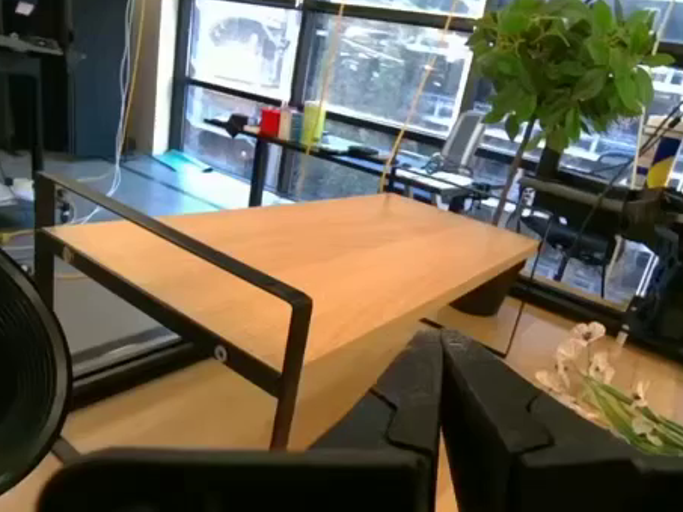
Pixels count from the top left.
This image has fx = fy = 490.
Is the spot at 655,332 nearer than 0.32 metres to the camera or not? no
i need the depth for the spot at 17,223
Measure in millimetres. Somewhere near 2959 millimetres.
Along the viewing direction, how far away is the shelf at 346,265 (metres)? I'd estimate 0.355 metres.
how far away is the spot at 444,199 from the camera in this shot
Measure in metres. The spot at 444,199 sits about 2.204 metres away.
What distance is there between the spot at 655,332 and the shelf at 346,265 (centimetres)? Roughly 55.6 centimetres.
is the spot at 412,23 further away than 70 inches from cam yes
